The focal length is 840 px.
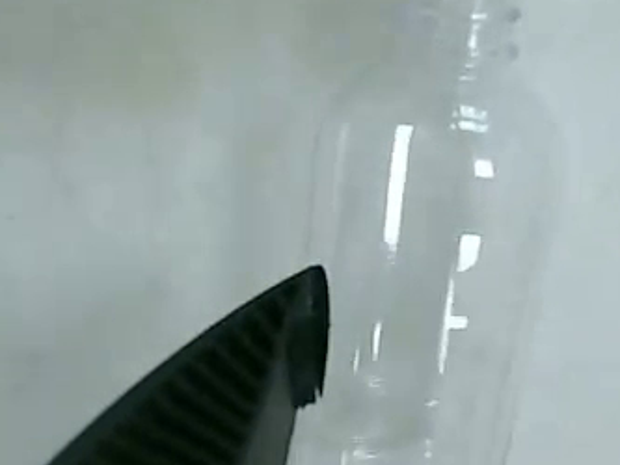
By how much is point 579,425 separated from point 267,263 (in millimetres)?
87

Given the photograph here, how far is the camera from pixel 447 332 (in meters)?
0.187

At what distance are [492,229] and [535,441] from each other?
0.187ft

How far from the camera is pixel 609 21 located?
0.165 metres

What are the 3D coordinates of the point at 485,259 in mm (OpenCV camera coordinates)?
(38, 6, 182)

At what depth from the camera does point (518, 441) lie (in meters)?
0.199

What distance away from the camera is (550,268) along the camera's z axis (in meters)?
0.184

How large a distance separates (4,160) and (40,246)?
0.018 meters

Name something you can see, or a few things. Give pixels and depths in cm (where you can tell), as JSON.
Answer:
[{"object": "table", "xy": [10, 45]}, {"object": "capless bottle", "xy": [436, 382], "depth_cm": 19.1}]

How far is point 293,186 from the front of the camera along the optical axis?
0.565ft

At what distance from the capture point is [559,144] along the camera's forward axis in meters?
0.174

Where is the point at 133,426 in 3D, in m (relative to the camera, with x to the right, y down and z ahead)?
(-0.020, 0.023, 0.101)

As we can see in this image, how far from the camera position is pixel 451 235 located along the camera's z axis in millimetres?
179

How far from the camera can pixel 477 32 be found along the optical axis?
0.164 m

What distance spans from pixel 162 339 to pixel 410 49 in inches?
3.11
